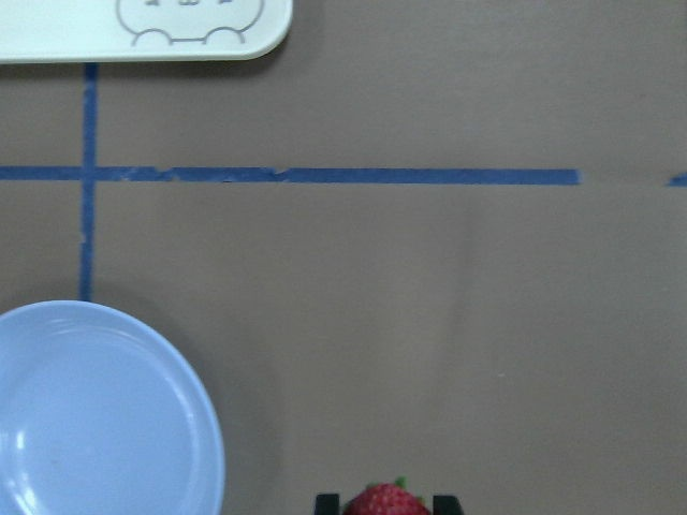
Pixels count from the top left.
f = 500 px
Estimate the real-world distance between pixel [234, 298] and pixel [430, 112].
Straight line: 17.8 centimeters.
How far from the camera would you say pixel [87, 141] is?
34.2 centimeters from the camera.
Along the viewing direction, how far away is pixel [503, 328]?
It's roughly 31.3 centimeters from the lens.
What's the spatial distance between pixel [645, 229] and pixel [87, 141]?
The distance is about 37.1 centimeters.
What's the distance to pixel [430, 112] from the camera position?
Depth: 32.2 centimeters.
Give me the range from the camera to pixel [645, 229].
Somewhere near 30.7 centimeters.
Could you estimate how far pixel [234, 298] is from the camera?
Maybe 33.0 centimeters.
